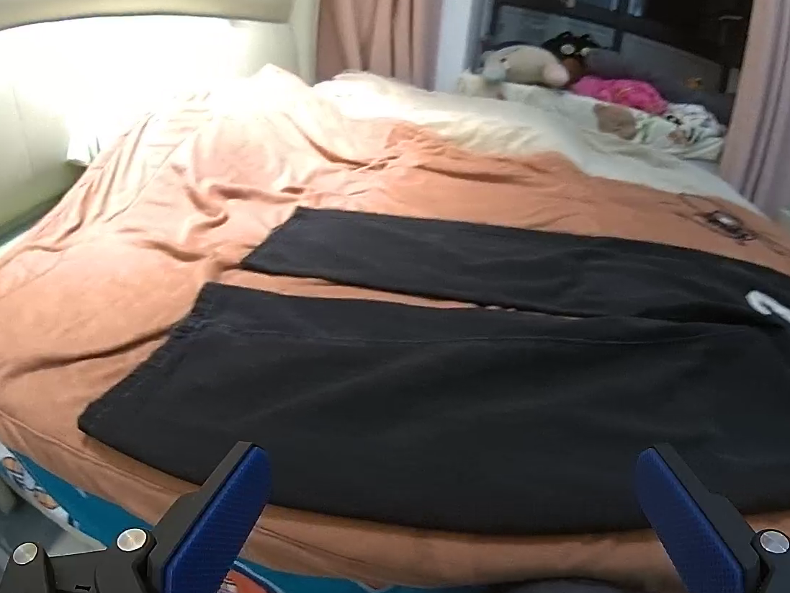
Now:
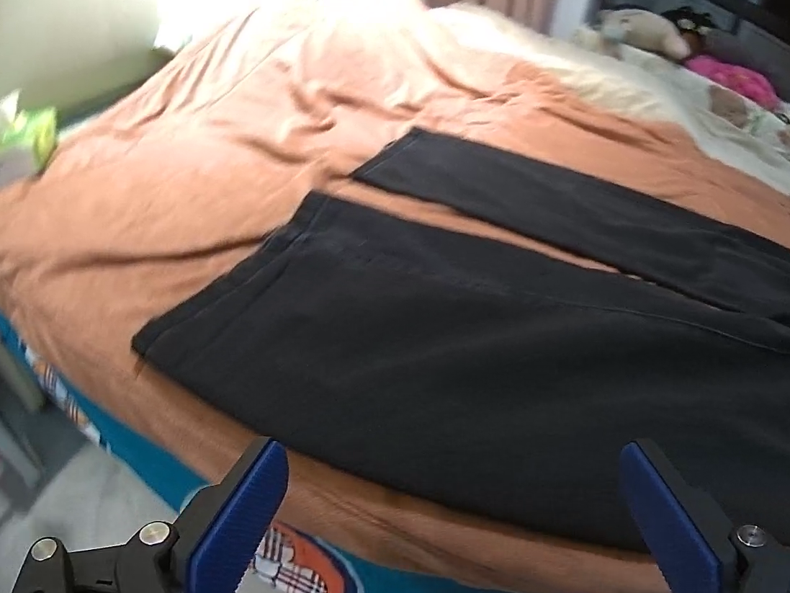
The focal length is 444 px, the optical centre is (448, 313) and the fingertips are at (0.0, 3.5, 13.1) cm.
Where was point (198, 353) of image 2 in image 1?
[128, 424]
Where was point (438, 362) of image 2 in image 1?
[304, 406]
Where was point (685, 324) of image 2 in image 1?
[531, 339]
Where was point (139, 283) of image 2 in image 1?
[78, 377]
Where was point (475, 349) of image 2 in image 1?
[333, 392]
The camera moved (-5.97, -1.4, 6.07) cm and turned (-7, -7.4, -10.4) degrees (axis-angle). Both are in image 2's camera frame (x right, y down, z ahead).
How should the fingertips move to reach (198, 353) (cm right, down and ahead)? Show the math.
Match in image 1: (128, 424)
Lens distortion: too large to triangulate
Depth ≈ 20.6 cm
Right of the camera ≈ -13.1 cm
Down from the camera ≈ 2.1 cm
From the fingertips = (right, down, depth) - fingertips = (-13.1, 2.1, 20.6) - (0.0, 3.5, 13.1) = (-13.1, -1.4, 7.5) cm
If I closed now, would that point be between the fingertips? no
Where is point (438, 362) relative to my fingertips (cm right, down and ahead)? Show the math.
Match in image 1: (304, 406)
Lens distortion: too large to triangulate
Depth ≈ 23.6 cm
Right of the camera = (x - centre x) × depth / focal length = (438 - 448) × 23.6 / 444 = -0.5 cm
Down from the camera = (y - centre y) × depth / focal length = (362 - 313) × 23.6 / 444 = 2.6 cm
From the fingertips = (right, down, depth) - fingertips = (-0.5, 2.6, 23.6) - (0.0, 3.5, 13.1) = (-0.5, -0.9, 10.5) cm
If I closed now, would that point be between the fingertips? no
